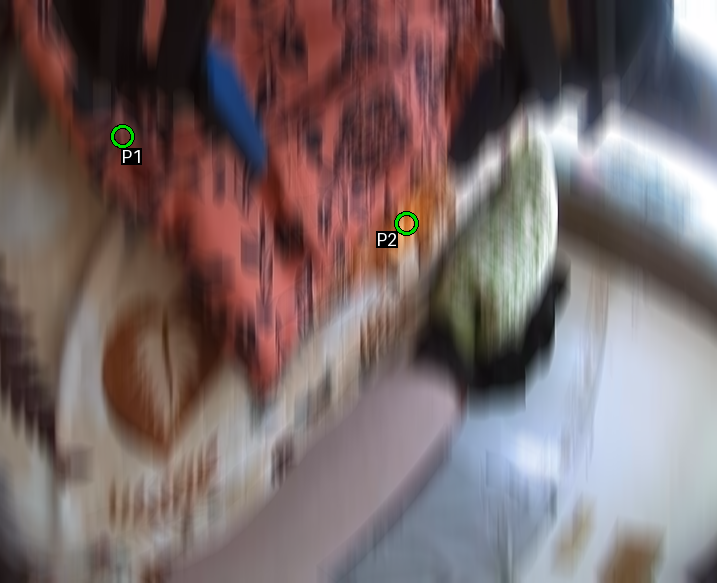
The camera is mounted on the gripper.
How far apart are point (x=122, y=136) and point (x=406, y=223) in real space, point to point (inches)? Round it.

12 inches.

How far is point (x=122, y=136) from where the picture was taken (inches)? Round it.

3 inches.

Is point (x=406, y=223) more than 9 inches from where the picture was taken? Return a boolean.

True

